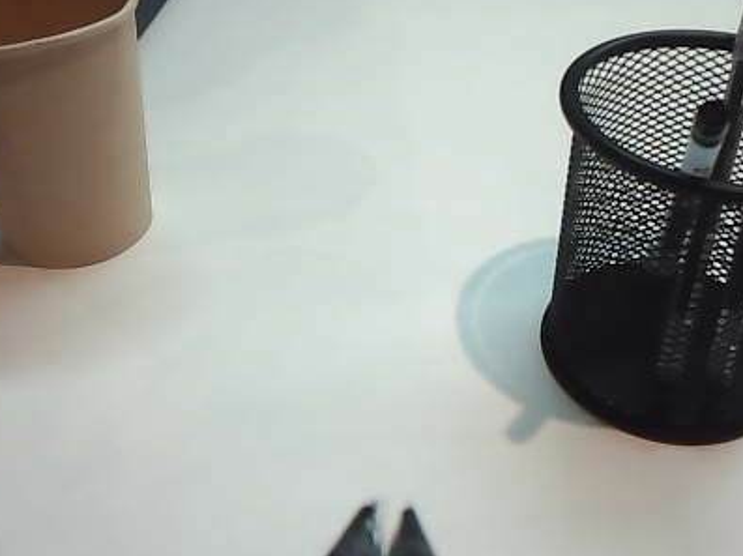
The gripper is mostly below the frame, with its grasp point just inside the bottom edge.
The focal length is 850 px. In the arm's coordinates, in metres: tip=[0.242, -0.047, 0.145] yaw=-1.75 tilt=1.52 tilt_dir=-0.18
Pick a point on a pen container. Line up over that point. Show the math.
Pen container: at (717, 242)
Spot straight below the gripper: below the picture
Offset right in the picture ≈ 0.071 m
Offset up in the picture ≈ 0.119 m
Picture right, in the arm's axes = (cos(yaw), sin(yaw)) = (cos(-1.75), sin(-1.75)) = (-0.178, -0.984)
Picture up, in the arm's axes = (-sin(yaw), cos(yaw)) = (0.984, -0.178)
Move = offset right * picture right + offset up * picture up = 0.071 * (-0.178, -0.984) + 0.119 * (0.984, -0.178) = (0.104, -0.091) m
New position = tip + move = (0.242, -0.047) + (0.104, -0.091) = (0.346, -0.138) m
Length of the move = sqrt(0.104^2 + (-0.091)^2) = 0.138 m
Lined up already (within 0.02 m)? 0.138 >= 0.02, so no
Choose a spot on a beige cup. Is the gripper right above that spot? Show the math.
Beige cup: at (30, 107)
Spot straight below the gripper: below the picture
Offset right in the picture ≈ -0.132 m
Offset up in the picture ≈ 0.183 m
Picture right, in the arm's axes = (cos(yaw), sin(yaw)) = (cos(-1.75), sin(-1.75)) = (-0.178, -0.984)
Picture up, in the arm's axes = (-sin(yaw), cos(yaw)) = (0.984, -0.178)
Move = offset right * picture right + offset up * picture up = -0.132 * (-0.178, -0.984) + 0.183 * (0.984, -0.178) = (0.204, 0.097) m
New position = tip + move = (0.242, -0.047) + (0.204, 0.097) = (0.446, 0.050) m
Length of the move = sqrt(0.204^2 + 0.097^2) = 0.226 m
Lined up (within 0.02 m)? 0.226 >= 0.02, so no
